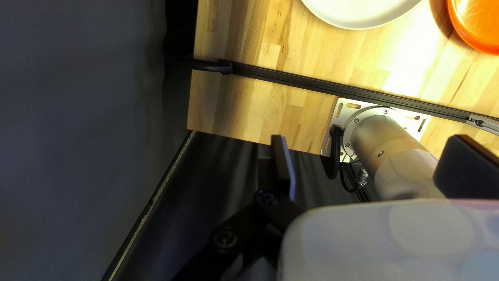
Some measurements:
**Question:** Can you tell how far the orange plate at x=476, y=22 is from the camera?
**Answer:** Roughly 18.0 inches.

